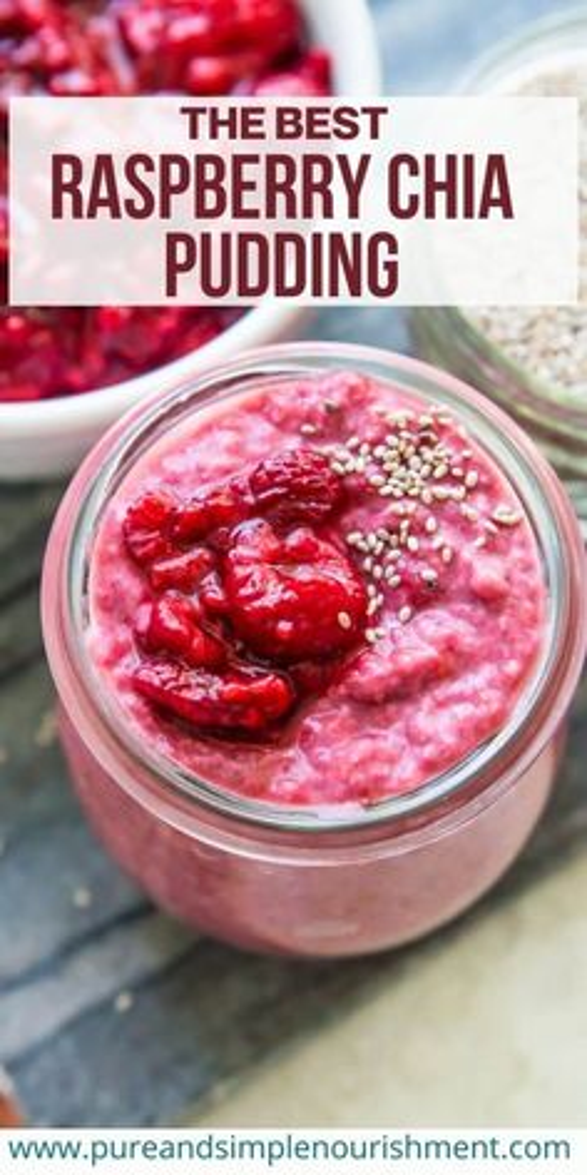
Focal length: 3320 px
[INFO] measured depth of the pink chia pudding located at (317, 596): 48 centimeters
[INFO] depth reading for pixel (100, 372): 54 centimeters
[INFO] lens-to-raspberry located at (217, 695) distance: 48 centimeters
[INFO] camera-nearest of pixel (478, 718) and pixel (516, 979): pixel (478, 718)
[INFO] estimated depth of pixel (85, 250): 54 centimeters
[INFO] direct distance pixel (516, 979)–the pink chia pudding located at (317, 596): 10 centimeters
